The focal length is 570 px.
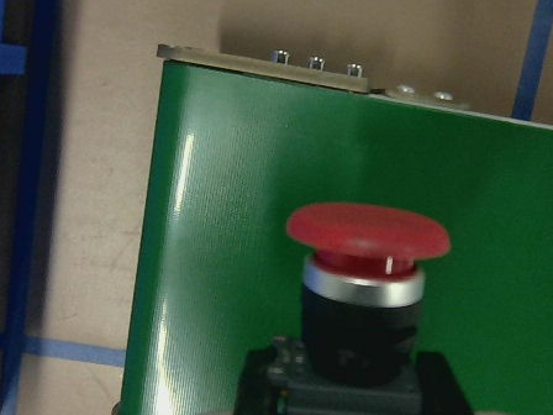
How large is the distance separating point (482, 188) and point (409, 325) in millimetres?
94

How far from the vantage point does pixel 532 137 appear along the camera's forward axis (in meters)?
0.216

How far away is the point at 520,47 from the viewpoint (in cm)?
27.4

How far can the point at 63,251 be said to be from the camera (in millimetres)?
308

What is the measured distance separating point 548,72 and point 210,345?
0.681ft

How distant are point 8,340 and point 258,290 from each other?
16.6 centimetres

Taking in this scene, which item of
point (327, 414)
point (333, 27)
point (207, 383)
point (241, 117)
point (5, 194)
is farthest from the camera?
point (5, 194)

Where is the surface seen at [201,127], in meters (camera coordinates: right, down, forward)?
(-0.029, -0.031, 0.221)

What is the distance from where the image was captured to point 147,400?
24.6 cm

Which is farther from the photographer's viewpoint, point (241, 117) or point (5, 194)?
point (5, 194)

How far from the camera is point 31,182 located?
301 mm

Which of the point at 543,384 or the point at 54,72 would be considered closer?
the point at 543,384

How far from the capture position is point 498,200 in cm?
22.2

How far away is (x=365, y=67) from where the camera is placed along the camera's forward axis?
28.0 centimetres

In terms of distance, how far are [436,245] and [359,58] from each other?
15.4cm

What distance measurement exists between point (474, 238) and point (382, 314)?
9.8 cm

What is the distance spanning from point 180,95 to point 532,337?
172 millimetres

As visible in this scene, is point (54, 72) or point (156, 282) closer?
point (156, 282)

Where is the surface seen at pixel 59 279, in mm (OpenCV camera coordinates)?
(-114, 38, 311)

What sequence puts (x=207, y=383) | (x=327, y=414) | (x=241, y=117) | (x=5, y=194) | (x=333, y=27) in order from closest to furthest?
(x=327, y=414), (x=241, y=117), (x=207, y=383), (x=333, y=27), (x=5, y=194)

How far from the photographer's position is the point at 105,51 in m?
0.285

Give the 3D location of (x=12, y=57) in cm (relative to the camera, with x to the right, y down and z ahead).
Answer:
(-12.3, -7.0, 27.1)

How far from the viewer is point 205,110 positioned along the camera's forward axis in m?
0.219
